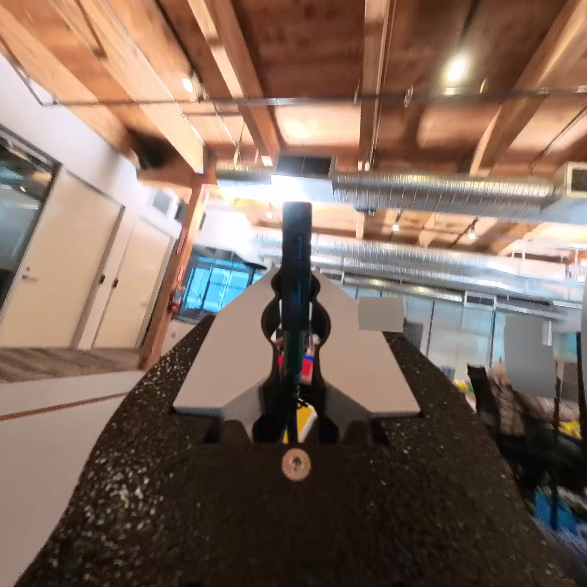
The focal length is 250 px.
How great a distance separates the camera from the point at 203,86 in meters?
2.828

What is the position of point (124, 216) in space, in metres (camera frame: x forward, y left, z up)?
(4.134, 2.836, 1.286)

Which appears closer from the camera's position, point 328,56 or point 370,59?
point 370,59

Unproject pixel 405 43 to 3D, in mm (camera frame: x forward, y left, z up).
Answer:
(2019, -921, 2052)

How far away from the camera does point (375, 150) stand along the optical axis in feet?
10.350

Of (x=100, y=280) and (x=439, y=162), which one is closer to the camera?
(x=439, y=162)

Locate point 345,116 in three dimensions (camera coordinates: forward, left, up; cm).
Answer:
(277.9, -59.2, 200.3)

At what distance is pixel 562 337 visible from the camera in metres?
4.940

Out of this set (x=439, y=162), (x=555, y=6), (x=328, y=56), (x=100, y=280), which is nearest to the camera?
(x=555, y=6)

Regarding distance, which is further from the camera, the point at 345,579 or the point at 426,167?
the point at 426,167

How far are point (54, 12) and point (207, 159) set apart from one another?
1884 mm

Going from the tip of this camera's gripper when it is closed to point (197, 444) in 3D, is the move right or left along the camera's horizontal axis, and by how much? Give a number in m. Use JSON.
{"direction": "left", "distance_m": 0.022}

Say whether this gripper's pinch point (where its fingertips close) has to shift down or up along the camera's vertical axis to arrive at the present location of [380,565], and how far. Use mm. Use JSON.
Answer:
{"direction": "down", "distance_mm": 57}

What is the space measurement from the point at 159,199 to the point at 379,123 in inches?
159.67

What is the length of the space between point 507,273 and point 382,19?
14.566 ft

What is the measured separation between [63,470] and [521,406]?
99.15 inches

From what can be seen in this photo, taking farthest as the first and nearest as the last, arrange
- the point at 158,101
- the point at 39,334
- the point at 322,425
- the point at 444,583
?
the point at 39,334
the point at 158,101
the point at 322,425
the point at 444,583

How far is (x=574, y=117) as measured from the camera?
2233mm

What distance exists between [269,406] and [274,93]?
3463 millimetres

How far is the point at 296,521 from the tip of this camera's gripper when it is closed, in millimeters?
123

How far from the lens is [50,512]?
0.256m

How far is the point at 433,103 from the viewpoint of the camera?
243.1 centimetres

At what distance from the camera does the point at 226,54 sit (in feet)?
6.764

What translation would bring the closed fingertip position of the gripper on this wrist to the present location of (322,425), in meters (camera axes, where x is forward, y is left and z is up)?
(0.034, -0.021, -0.115)

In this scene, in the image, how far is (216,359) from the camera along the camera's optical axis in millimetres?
77

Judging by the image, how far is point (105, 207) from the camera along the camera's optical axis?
12.679 ft

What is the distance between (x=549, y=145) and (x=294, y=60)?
2.726 metres
